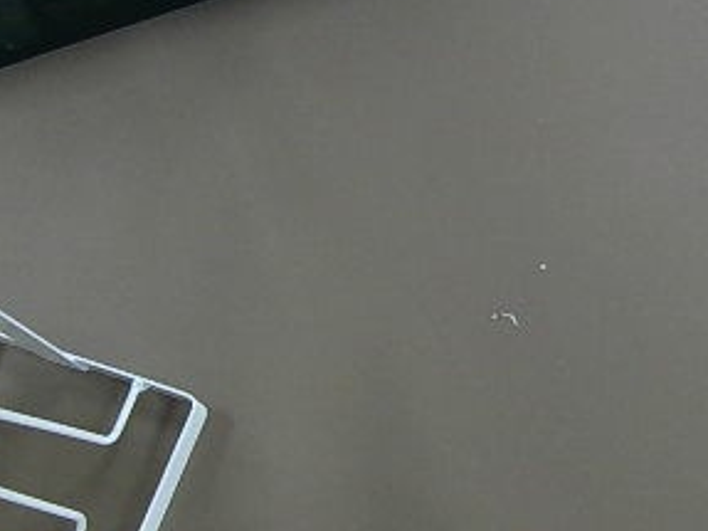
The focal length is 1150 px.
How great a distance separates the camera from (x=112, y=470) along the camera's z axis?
0.473 metres

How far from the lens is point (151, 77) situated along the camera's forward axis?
53.8 centimetres

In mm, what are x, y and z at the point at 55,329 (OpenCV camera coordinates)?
(-123, 27, 501)

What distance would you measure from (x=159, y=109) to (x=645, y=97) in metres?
0.216

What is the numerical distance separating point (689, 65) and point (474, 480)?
0.205 metres

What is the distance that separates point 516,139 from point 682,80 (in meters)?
0.078

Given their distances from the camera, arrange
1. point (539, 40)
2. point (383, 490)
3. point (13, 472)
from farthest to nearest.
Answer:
point (539, 40)
point (13, 472)
point (383, 490)

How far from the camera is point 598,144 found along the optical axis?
19.23 inches

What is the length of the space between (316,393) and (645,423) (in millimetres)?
133

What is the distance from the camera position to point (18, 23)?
1.751ft

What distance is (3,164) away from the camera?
0.535 m

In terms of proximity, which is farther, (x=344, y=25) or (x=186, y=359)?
(x=344, y=25)

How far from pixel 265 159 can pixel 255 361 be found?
92mm

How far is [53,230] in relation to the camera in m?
0.518

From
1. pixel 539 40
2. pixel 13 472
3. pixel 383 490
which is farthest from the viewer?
pixel 539 40

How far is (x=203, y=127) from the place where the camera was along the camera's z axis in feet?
1.721

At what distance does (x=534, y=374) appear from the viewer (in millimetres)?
457

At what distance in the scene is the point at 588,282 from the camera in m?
0.467

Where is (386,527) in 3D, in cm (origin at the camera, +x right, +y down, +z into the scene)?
(1.2, 10.2, 44.5)

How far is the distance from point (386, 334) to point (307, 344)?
33 mm

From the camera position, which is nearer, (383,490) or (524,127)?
(383,490)

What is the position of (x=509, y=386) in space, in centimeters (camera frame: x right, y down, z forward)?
(6.2, 4.9, 45.7)
